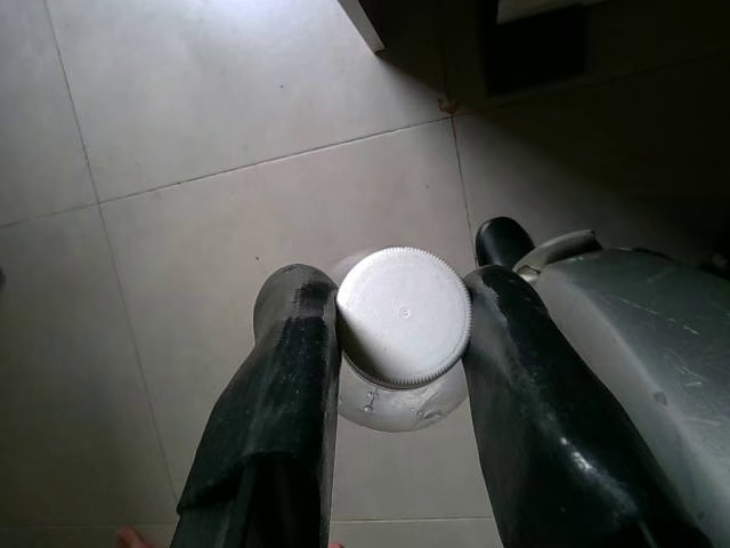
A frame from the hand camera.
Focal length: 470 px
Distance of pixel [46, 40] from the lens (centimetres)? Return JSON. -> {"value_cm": 74.5}
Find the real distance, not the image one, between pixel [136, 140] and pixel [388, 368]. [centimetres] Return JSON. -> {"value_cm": 79.0}
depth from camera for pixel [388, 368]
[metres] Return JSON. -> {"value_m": 0.087}
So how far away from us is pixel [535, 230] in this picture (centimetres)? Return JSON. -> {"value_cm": 63.1}
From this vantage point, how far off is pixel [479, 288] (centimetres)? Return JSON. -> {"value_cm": 9.1}
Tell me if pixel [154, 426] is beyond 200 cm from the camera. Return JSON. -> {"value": false}
